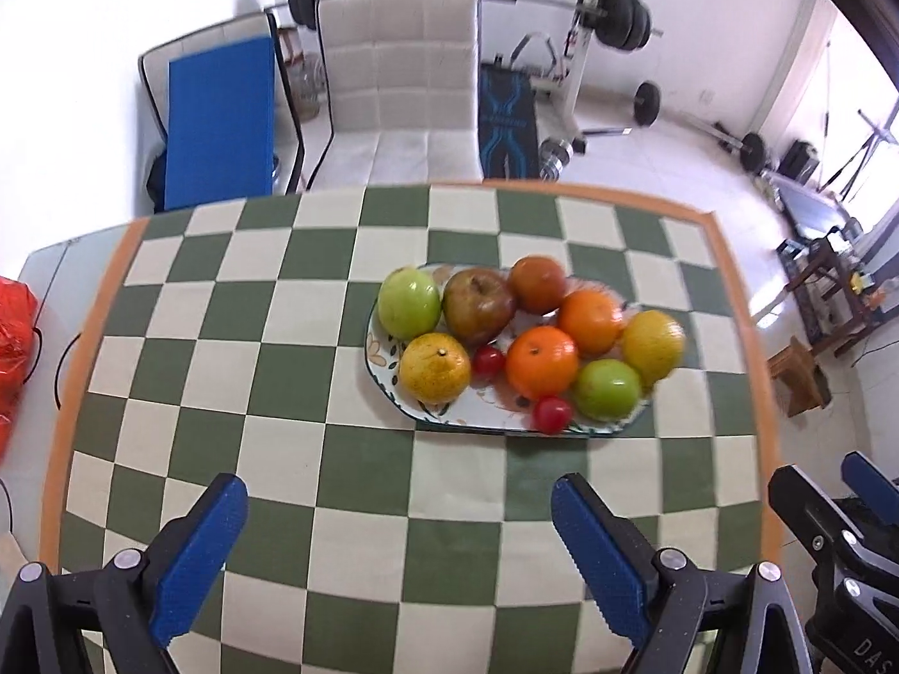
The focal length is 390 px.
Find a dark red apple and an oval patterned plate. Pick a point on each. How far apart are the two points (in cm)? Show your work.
Dark red apple: pixel (479, 305), depth ≈ 30.9 cm
Oval patterned plate: pixel (459, 419), depth ≈ 31.6 cm
Gap across the image ≈ 9.4 cm
Depth gap = 31.6 − 30.9 = 0.7 cm
Straight-line distance = √(gap across the image² + depth gap²) = √(9.4² + 0.7²) = 9.4 cm
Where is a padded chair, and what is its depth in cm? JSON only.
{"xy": [398, 83], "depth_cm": 82.5}
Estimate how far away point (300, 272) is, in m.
0.409
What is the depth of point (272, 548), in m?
0.303
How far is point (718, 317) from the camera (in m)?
0.360
